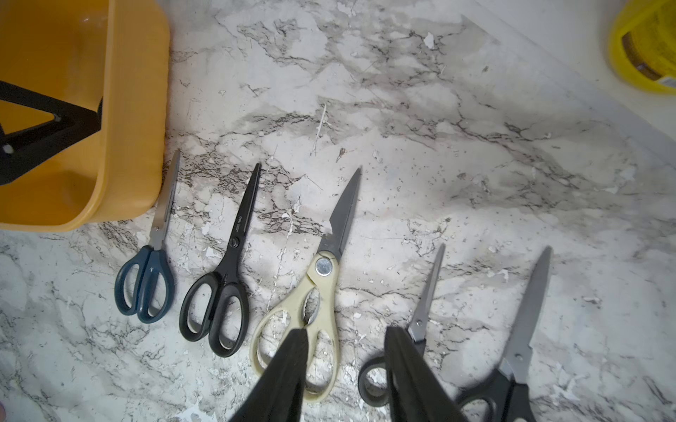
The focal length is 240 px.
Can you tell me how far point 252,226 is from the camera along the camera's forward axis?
0.764 ft

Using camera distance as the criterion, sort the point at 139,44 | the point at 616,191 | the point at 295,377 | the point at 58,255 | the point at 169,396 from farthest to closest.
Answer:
the point at 58,255 → the point at 169,396 → the point at 139,44 → the point at 616,191 → the point at 295,377

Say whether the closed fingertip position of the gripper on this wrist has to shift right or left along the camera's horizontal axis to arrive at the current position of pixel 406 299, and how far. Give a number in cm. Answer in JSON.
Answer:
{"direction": "right", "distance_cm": 5.7}

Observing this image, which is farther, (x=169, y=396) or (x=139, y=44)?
(x=169, y=396)

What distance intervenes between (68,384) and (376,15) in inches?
19.50

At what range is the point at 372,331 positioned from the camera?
0.679ft

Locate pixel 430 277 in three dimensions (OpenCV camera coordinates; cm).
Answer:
(7.5, 5.3, 19.6)

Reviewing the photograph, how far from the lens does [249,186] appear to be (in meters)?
0.230

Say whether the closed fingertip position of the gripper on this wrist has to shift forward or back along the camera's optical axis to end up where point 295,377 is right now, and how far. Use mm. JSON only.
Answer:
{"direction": "back", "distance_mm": 18}

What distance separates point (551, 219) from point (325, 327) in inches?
7.82

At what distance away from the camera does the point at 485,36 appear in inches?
7.81

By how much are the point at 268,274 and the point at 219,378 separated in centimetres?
11.1

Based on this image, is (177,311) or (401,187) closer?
(401,187)

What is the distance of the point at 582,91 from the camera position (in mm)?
178

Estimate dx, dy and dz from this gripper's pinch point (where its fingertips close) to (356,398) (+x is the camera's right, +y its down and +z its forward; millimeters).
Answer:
(14, 104, 112)

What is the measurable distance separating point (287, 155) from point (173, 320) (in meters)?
0.200

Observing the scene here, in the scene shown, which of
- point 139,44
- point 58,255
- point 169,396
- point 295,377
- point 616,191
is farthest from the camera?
point 58,255

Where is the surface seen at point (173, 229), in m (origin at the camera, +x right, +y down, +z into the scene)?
(-0.177, 0.020, 0.251)

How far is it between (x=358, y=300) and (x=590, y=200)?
0.195 m

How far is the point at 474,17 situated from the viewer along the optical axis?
199mm

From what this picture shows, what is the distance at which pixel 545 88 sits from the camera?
0.188 meters

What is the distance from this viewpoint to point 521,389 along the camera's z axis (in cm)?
17.6

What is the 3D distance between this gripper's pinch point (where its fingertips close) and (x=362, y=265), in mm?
117

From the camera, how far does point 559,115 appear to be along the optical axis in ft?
0.608

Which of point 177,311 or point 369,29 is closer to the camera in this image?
point 369,29

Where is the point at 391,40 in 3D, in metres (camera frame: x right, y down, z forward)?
(0.047, -0.142, 0.213)

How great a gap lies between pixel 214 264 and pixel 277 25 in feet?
0.763
